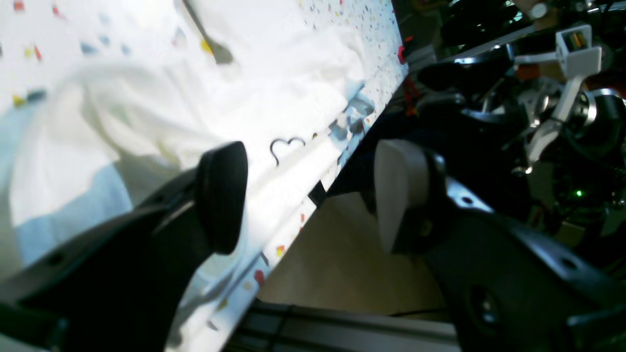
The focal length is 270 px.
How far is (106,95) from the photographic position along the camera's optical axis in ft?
0.47

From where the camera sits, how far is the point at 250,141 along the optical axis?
0.22m

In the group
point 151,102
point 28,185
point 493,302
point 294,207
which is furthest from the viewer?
point 294,207

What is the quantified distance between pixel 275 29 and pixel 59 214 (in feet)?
0.79

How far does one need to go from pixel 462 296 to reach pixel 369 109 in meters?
0.32

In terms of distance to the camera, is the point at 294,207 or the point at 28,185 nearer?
the point at 28,185

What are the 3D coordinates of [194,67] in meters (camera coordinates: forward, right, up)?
(0.191, -0.089, 0.080)

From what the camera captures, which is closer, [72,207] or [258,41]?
[72,207]

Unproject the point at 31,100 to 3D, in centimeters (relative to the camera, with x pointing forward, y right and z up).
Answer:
(12.1, -13.3, 3.6)

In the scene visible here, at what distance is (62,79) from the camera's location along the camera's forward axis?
13.1cm

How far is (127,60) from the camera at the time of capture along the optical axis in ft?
0.52

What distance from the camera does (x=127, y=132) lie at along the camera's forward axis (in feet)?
0.48

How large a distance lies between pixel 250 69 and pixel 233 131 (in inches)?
2.63

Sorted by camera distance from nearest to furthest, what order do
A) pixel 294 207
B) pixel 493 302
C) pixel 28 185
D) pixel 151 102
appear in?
pixel 493 302 < pixel 28 185 < pixel 151 102 < pixel 294 207

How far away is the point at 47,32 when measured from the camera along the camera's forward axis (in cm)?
13.0

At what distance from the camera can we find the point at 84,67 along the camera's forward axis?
0.457 feet

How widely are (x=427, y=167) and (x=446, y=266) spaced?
0.03 metres

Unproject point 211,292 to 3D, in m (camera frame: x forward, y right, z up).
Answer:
(0.163, -0.066, -0.070)

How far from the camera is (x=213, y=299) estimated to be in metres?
0.17

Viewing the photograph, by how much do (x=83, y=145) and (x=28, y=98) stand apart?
0.03 metres

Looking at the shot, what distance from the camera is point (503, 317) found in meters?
0.06
